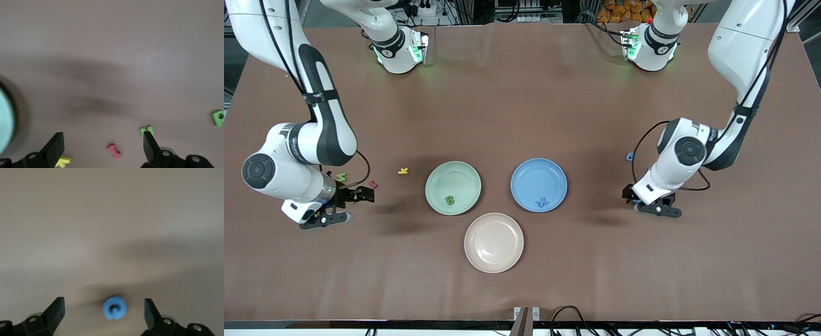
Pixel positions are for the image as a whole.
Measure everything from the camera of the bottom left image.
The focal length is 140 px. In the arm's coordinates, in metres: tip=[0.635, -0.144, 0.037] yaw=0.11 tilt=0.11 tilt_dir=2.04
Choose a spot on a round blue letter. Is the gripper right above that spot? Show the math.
Round blue letter: pixel (114, 306)
Spot straight below the gripper: (107, 294)
Error right in the picture: about 0.011 m
Error up in the picture: about -0.017 m
Picture right, in the arm's axes = (cos(yaw), sin(yaw)) = (cos(0.11), sin(0.11)) = (0.994, 0.110)
Picture up, in the arm's axes = (-sin(yaw), cos(yaw)) = (-0.110, 0.994)
Move = error right * picture right + error up * picture up = 0.011 * (0.994, 0.110) + (-0.017) * (-0.110, 0.994) = (0.013, -0.016) m
Target = tip + move = (0.635, -0.144) + (0.013, -0.016) = (0.648, -0.160) m
Length of the move = sqrt(0.013^2 + (-0.016)^2) = 0.021 m
Lined up (within 0.02 m)? 0.021 >= 0.02, so no
